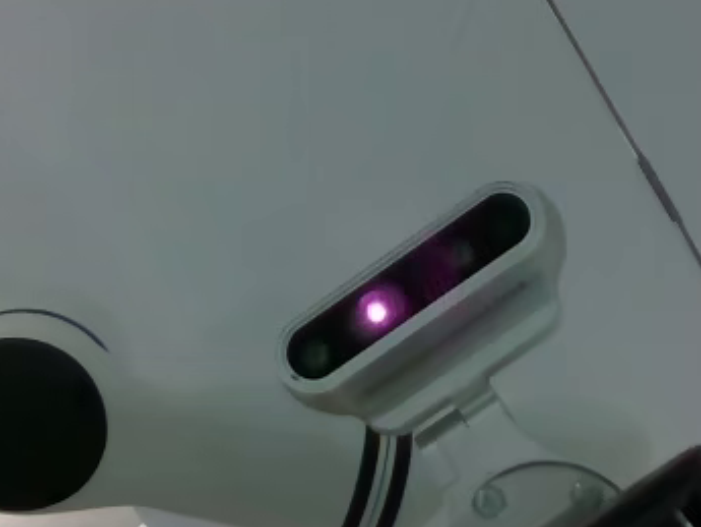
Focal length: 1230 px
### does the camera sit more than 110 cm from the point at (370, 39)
no

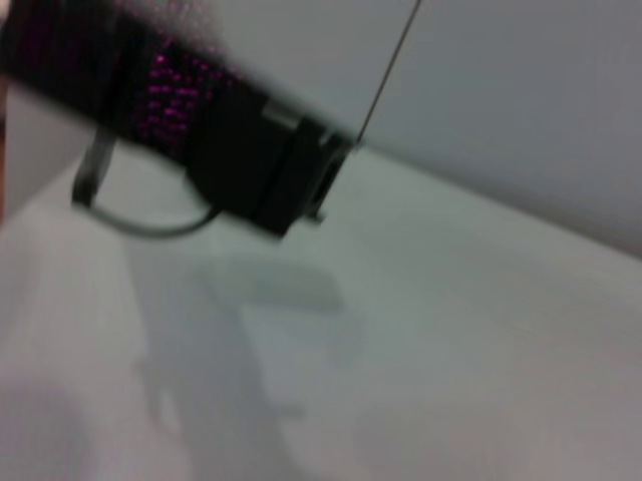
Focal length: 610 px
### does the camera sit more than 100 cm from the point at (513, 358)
no

